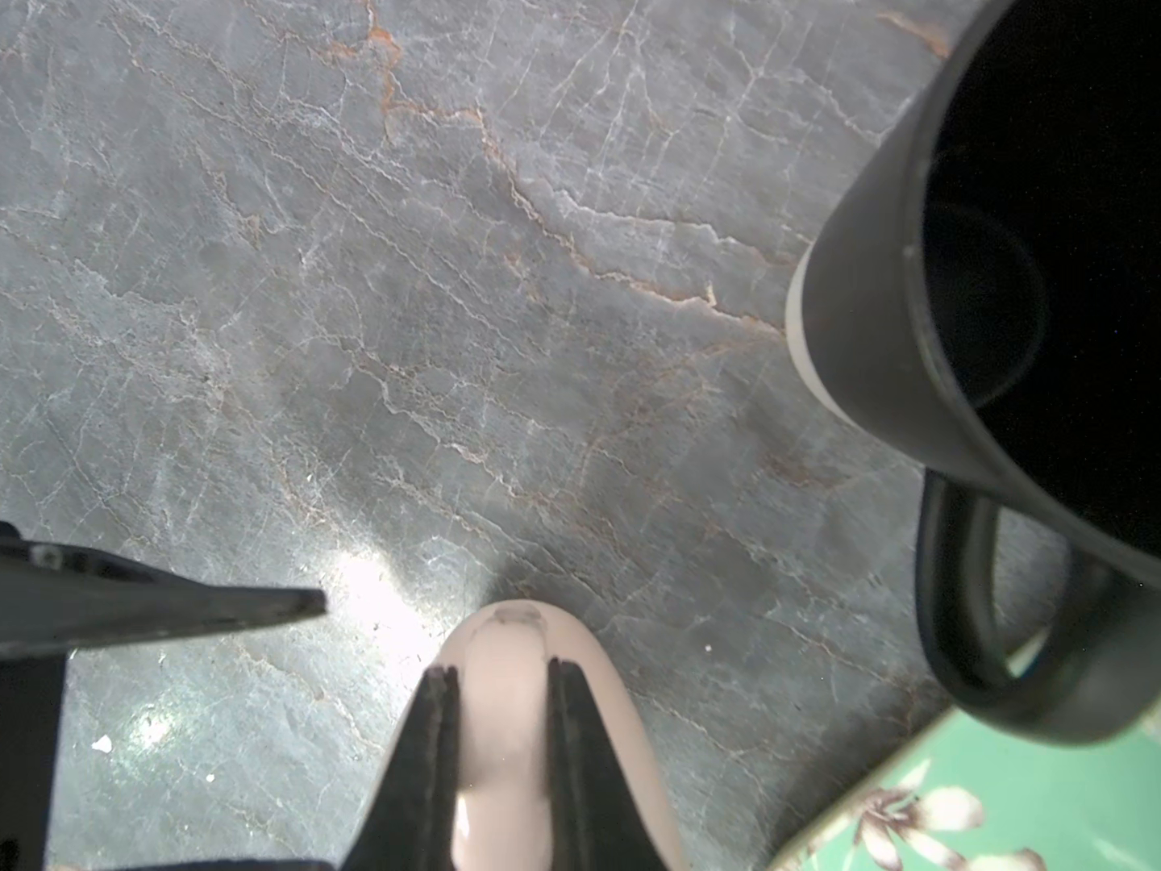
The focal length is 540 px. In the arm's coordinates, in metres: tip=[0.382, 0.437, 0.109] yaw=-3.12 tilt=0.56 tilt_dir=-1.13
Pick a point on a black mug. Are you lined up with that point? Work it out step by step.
Black mug: at (1042, 297)
Spot straight below the gripper: (495, 693)
Error right in the image ≈ 0.133 m
Error up in the image ≈ 0.074 m
Image right, in the arm's axes = (cos(yaw), sin(yaw)) = (cos(-3.12), sin(-3.12)) = (-1.000, -0.022)
Image up, in the arm's axes = (-sin(yaw), cos(yaw)) = (0.022, -1.000)
Move = error right × image right + error up × image up = 0.133 × (-1.000, -0.022) + 0.074 × (0.022, -1.000) = (-0.131, -0.077) m
Target = tip + move = (0.382, 0.437) + (-0.131, -0.077) = (0.251, 0.360) m
Distance to move = √((-0.131)² + (-0.077)²) = 0.152 m
Lined up (within 0.02 m)? 0.152 ≥ 0.02, so no
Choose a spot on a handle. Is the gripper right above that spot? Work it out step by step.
Handle: at (1122, 631)
Spot straight below the gripper: (495, 693)
Error right in the image ≈ 0.093 m
Error up in the image ≈ 0.015 m
Image right, in the arm's axes = (cos(yaw), sin(yaw)) = (cos(-3.12), sin(-3.12)) = (-1.000, -0.022)
Image up, in the arm's axes = (-sin(yaw), cos(yaw)) = (0.022, -1.000)
Move = error right × image right + error up × image up = 0.093 × (-1.000, -0.022) + 0.015 × (0.022, -1.000) = (-0.093, -0.017) m
Target = tip + move = (0.382, 0.437) + (-0.093, -0.017) = (0.289, 0.420) m
Distance to move = √((-0.093)² + (-0.017)²) = 0.095 m
Lined up (within 0.02 m)? 0.095 ≥ 0.02, so no
